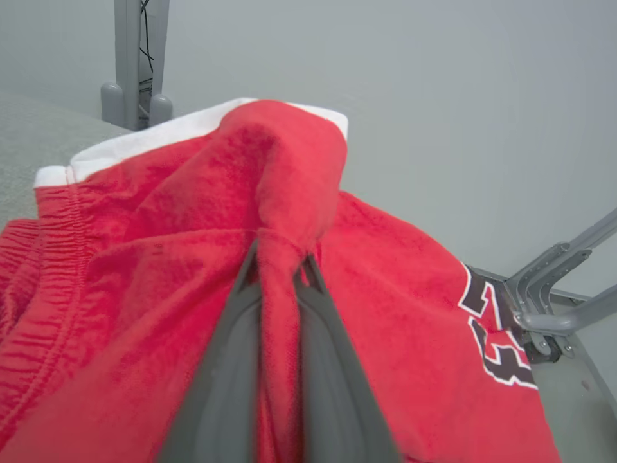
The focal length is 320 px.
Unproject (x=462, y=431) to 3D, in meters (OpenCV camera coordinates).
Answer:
(0.082, 0.107, 0.163)

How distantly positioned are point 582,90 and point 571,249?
1.382ft

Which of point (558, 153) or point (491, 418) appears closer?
point (491, 418)

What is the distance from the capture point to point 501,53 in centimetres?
54.8

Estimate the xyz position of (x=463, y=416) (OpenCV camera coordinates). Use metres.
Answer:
(0.085, 0.102, 0.169)

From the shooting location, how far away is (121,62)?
0.544m

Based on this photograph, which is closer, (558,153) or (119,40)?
(119,40)

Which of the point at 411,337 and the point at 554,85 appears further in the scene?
the point at 554,85

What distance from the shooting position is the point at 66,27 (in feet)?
1.638

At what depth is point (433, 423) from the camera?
15.3cm

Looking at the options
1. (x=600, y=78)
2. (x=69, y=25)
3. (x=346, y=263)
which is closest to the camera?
(x=346, y=263)

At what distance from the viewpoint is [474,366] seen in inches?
7.76

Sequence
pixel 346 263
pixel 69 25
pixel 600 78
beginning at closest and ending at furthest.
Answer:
pixel 346 263 < pixel 69 25 < pixel 600 78

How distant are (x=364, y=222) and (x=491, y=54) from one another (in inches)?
19.85

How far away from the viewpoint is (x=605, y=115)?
611mm

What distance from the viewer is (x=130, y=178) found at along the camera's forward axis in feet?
0.424

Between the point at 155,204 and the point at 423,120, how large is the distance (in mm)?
605

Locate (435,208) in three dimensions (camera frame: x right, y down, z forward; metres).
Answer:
(0.294, -0.054, 0.761)

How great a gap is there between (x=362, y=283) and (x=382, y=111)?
19.70 inches

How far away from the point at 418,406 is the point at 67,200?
0.188m

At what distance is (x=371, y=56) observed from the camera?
1.815 feet

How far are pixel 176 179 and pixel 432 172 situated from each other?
2.183ft

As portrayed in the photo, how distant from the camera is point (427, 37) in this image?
534 mm
